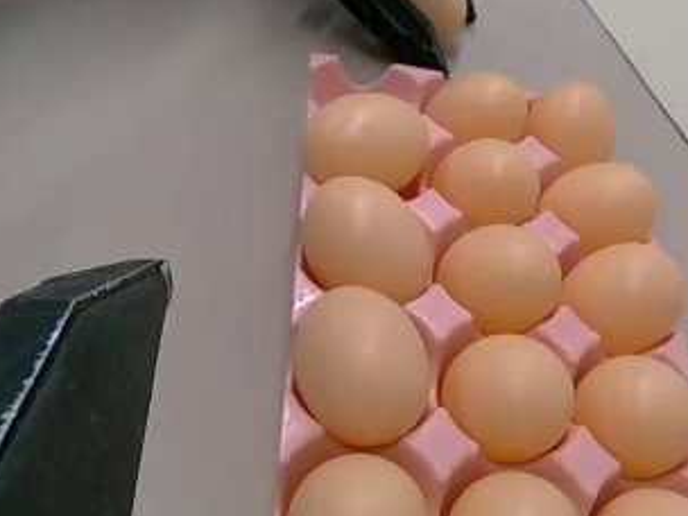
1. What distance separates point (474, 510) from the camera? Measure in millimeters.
Somewhere near 243 millimeters.
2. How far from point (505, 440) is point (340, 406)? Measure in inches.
It comes to 2.0 inches.
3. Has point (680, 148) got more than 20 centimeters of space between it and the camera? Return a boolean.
True
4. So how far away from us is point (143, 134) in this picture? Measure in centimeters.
Roughly 36.2 centimeters from the viewpoint.
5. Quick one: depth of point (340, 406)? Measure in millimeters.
Depth: 251 millimeters.
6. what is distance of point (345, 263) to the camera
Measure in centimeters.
Approximately 28.5 centimeters.
